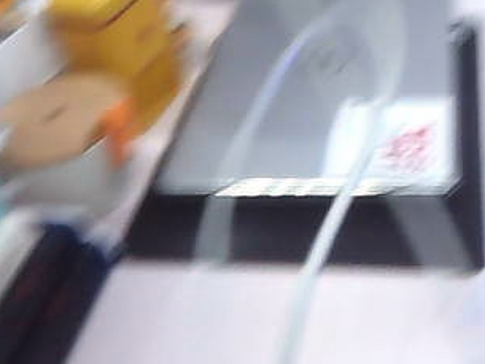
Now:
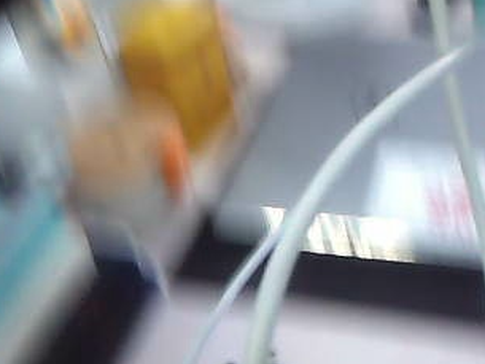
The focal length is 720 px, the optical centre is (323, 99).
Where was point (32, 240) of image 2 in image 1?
out of view
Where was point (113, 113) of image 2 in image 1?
[48, 85]
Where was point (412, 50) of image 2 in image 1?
out of view
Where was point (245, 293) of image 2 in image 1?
[206, 257]
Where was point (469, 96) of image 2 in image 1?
[421, 35]
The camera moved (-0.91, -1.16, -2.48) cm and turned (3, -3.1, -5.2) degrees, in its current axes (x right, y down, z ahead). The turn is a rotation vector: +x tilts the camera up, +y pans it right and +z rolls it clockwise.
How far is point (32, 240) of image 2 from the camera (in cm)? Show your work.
In image 1: out of view, so can't triangulate
Estimated depth ≈ 48.5 cm
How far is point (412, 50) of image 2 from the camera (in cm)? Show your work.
In image 1: out of view, so can't triangulate
Estimated depth ≈ 78.6 cm
